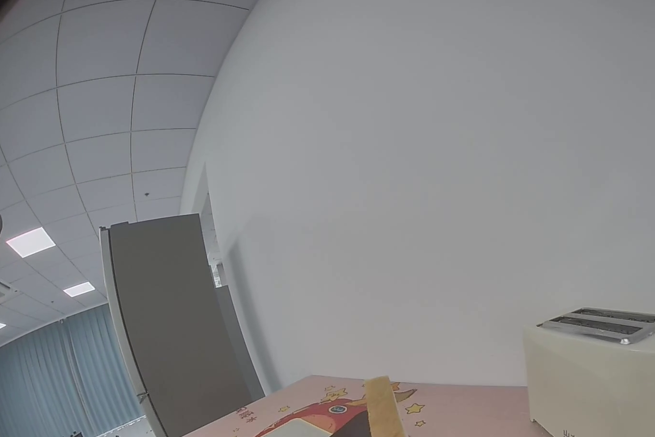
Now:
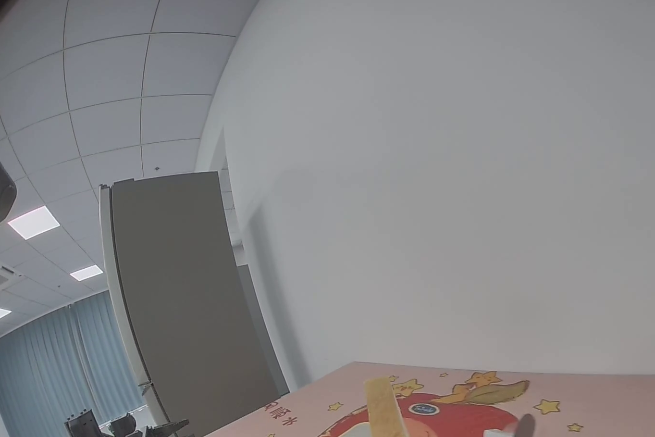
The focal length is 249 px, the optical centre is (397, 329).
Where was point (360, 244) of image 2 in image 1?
[306, 281]
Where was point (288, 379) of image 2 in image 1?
[264, 386]
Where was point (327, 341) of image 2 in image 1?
[290, 356]
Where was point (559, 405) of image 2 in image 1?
[422, 407]
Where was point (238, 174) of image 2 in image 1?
[218, 206]
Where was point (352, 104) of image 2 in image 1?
[296, 168]
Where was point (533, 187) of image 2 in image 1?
[409, 244]
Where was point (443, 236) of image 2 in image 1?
[356, 279]
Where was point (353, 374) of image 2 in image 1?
[305, 384]
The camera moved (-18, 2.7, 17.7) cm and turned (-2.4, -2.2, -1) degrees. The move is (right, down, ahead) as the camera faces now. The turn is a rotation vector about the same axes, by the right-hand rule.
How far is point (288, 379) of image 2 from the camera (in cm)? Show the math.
Match in image 1: (264, 386)
Lens distortion: too large to triangulate
Depth by eye ~ 137.0 cm
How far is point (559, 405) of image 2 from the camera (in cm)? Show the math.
Match in image 1: (422, 407)
Lens distortion: too large to triangulate
Depth by eye ~ 33.5 cm
